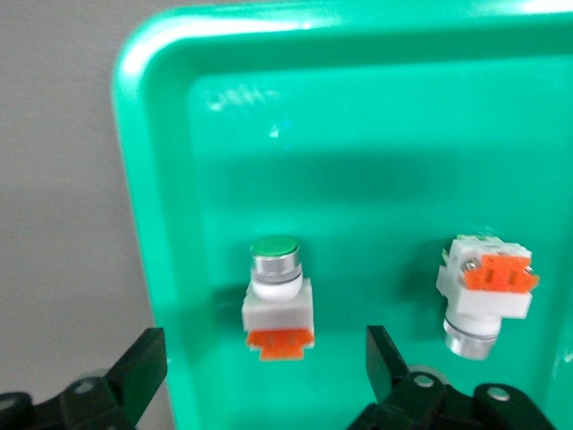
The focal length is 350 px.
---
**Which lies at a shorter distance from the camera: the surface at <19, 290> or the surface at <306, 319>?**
surface at <306, 319>

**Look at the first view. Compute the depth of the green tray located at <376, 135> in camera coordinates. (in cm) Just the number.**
18.2

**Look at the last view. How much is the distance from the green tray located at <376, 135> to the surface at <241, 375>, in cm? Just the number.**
17.3

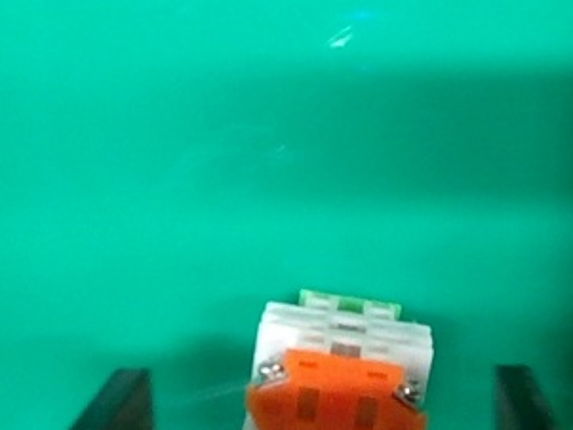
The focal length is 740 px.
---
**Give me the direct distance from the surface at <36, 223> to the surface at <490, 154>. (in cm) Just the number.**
10.5

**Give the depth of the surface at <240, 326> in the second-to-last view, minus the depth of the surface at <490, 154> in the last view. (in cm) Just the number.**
5.9

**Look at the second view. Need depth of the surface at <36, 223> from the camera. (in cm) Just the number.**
17.8

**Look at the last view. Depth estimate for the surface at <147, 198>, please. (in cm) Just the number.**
17.3

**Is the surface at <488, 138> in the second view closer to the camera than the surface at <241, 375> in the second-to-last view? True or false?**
true

